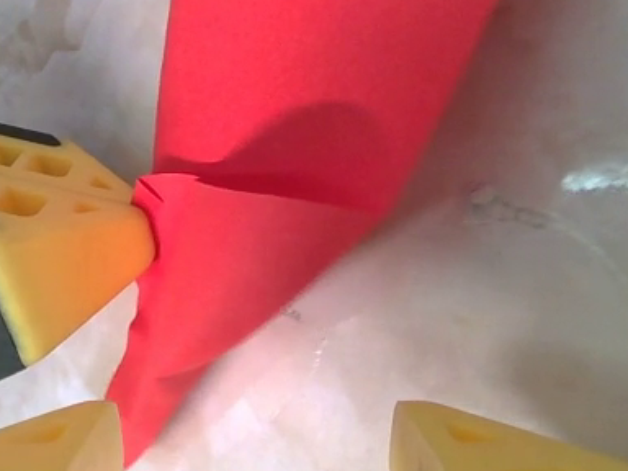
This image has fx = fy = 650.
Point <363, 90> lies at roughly 11.3 cm from the camera.
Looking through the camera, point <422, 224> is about 11.3 cm away.
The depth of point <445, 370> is 11.3 cm.
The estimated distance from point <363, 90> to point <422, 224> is 2.5 cm.
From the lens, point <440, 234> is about 11.1 cm away.
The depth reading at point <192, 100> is 13.2 cm.
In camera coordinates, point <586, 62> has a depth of 9.3 cm.
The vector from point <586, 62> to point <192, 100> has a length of 7.5 cm.
